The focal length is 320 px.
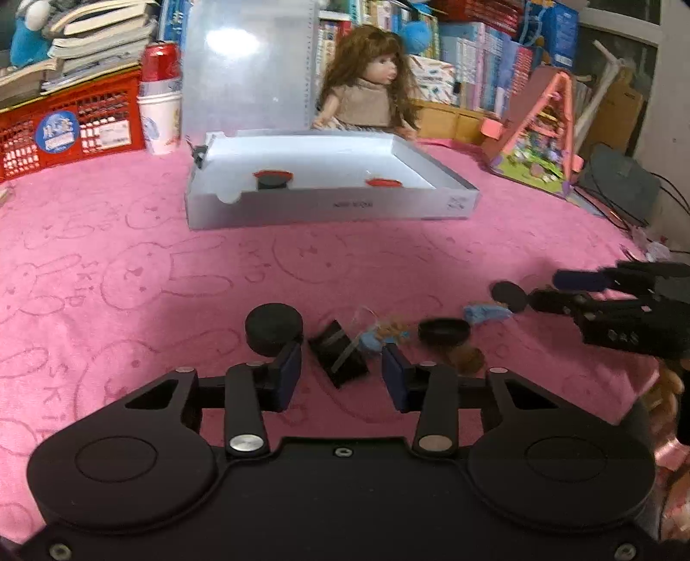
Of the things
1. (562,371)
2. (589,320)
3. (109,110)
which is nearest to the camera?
(589,320)

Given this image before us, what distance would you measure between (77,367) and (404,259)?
0.828 feet

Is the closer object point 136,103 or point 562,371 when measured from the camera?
point 562,371

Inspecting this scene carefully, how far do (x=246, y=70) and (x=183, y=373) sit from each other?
509 millimetres

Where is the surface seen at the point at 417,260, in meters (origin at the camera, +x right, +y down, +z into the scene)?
(0.062, -0.010, 0.265)

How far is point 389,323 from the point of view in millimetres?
188

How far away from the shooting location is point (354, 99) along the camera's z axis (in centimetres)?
49.4

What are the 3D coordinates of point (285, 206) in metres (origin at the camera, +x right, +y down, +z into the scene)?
(-0.050, -0.056, 0.270)

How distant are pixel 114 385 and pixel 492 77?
0.882 meters

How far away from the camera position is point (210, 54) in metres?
0.402

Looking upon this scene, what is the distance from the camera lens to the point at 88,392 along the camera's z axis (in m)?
0.125

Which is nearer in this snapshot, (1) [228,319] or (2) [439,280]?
(1) [228,319]

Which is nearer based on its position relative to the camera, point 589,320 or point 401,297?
point 589,320

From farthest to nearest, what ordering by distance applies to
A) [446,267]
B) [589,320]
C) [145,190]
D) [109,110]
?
[109,110], [145,190], [446,267], [589,320]

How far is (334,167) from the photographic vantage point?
40.9 cm

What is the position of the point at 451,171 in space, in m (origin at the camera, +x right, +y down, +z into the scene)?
(0.135, -0.125, 0.375)

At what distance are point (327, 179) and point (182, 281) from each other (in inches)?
8.90

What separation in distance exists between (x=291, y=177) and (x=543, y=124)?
18.70 inches

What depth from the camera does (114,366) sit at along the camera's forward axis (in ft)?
0.471

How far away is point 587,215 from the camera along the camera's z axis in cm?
47.4

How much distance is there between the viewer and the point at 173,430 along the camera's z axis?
5.8 centimetres

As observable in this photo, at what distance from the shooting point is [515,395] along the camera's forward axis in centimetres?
7.9

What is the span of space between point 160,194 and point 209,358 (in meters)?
0.235
